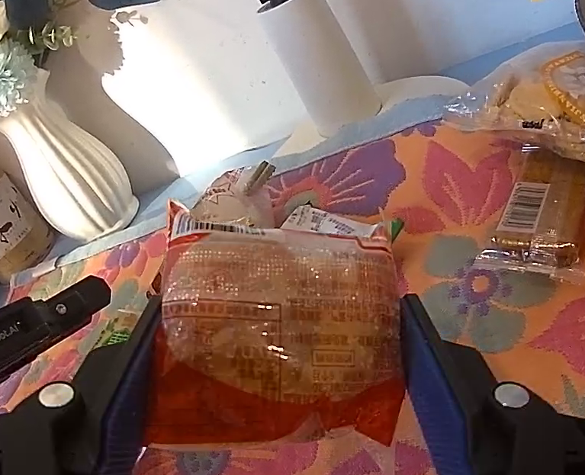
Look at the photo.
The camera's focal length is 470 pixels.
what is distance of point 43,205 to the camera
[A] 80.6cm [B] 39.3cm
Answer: [B] 39.3cm
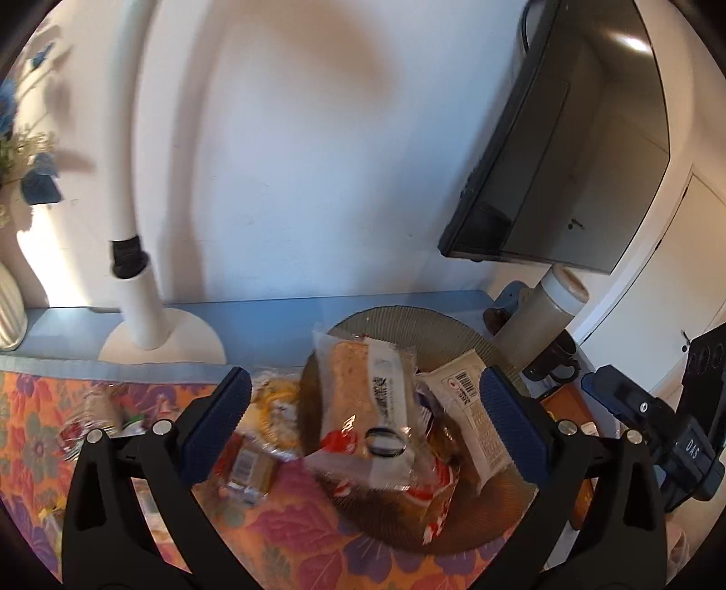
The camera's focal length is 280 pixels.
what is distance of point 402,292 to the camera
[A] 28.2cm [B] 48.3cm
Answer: [B] 48.3cm
